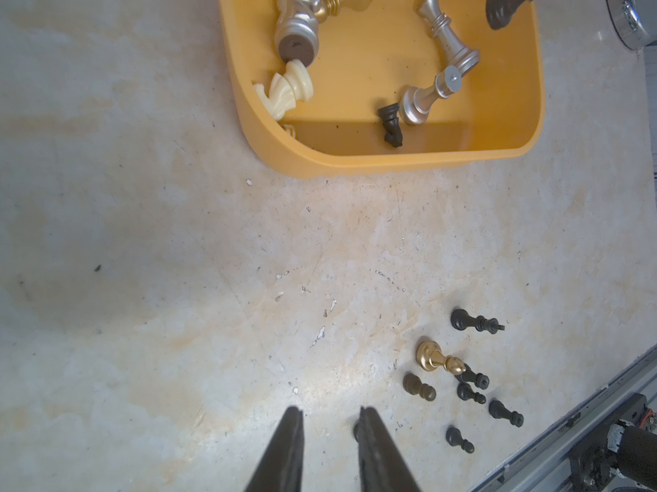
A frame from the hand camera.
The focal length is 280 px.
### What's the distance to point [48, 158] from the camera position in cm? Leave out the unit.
14

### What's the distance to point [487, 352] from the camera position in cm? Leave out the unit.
29

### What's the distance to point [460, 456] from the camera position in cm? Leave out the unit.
26

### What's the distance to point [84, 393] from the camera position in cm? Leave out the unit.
14

